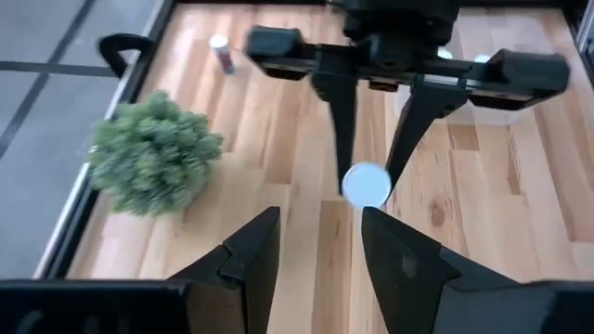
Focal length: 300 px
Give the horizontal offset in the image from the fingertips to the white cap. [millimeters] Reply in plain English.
About 28mm to the right, I think.

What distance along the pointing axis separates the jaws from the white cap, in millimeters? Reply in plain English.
61mm in the pointing direction.

